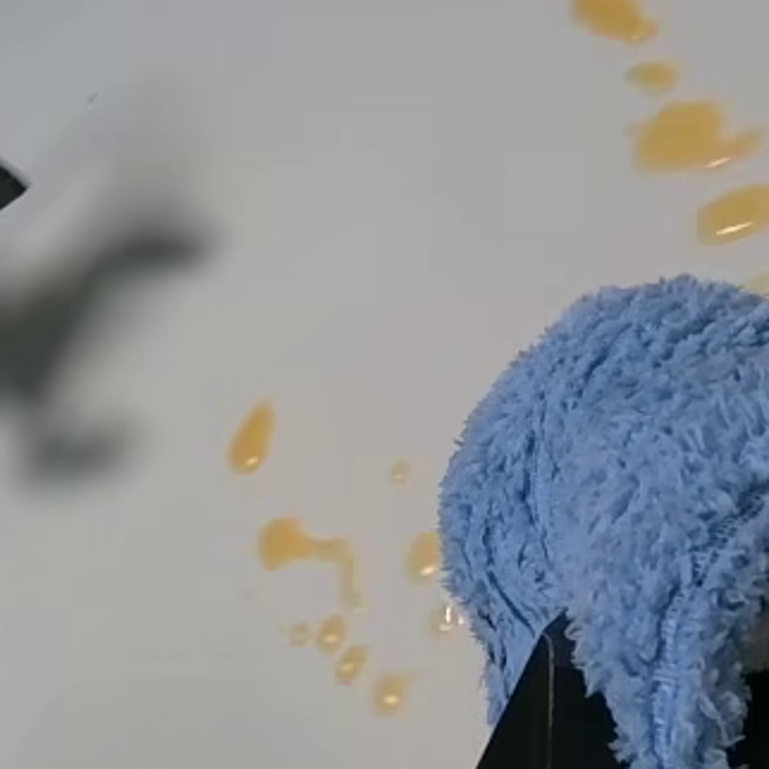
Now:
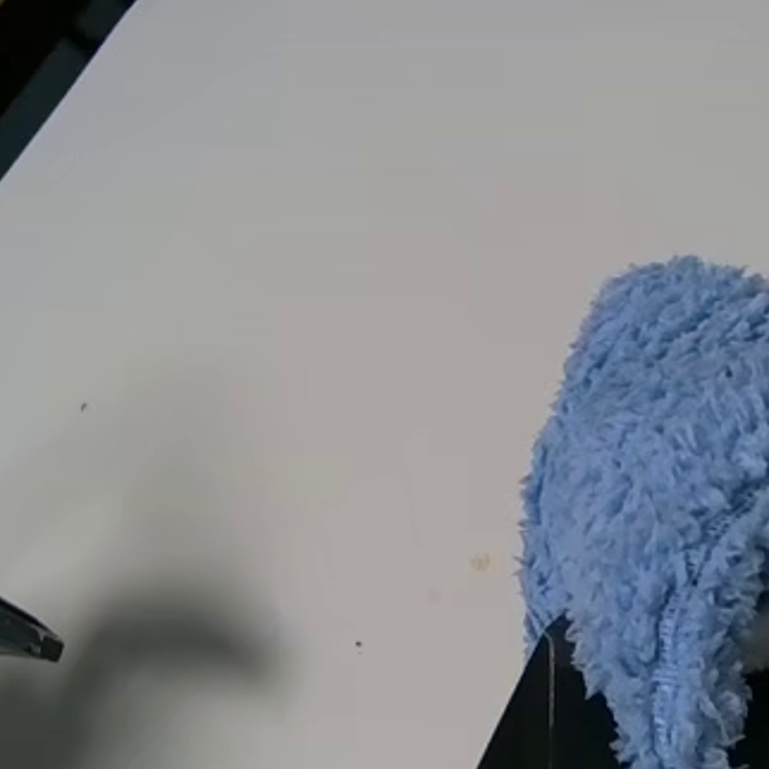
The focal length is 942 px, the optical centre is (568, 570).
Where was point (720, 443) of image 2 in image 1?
moved
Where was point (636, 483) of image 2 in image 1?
moved
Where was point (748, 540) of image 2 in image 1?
moved
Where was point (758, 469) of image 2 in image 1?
moved
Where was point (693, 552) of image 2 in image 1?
moved
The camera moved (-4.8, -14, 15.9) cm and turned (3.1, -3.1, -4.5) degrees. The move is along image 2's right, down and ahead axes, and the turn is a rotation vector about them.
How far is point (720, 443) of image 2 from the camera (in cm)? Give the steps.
Same point in image 1: it moved, so can't triangulate
Depth by eye: about 9.3 cm
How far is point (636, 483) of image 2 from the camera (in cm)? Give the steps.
Same point in image 1: it moved, so can't triangulate
Depth by eye: about 9.6 cm
